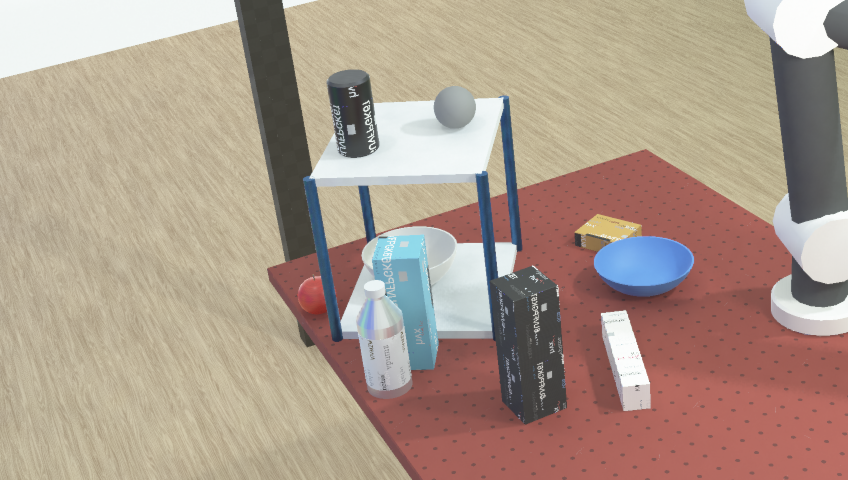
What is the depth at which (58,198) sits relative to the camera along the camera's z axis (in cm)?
465.5

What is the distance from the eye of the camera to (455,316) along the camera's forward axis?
6.465 ft

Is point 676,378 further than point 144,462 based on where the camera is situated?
No

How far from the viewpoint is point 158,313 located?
12.522 ft

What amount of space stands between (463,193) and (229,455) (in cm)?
149.4

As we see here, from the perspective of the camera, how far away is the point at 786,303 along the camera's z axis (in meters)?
1.855

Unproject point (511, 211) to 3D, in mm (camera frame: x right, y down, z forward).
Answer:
(151, -49, 2121)

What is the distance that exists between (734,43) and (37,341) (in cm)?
312.8

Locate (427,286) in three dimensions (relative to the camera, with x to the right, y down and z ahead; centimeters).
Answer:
(0.5, 7.0, 184.6)

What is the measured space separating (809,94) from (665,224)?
1.804ft

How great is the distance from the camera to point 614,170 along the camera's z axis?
2393mm

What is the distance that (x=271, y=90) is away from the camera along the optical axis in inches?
125.15

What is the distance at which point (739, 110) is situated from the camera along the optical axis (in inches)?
182.44

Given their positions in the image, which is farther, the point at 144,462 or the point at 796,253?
the point at 144,462

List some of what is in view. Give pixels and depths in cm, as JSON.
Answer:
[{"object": "bottle", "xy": [383, 344], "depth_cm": 177.4}]

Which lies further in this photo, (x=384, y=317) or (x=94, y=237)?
(x=94, y=237)

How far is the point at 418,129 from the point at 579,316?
39.2cm

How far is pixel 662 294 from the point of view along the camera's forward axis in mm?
1982
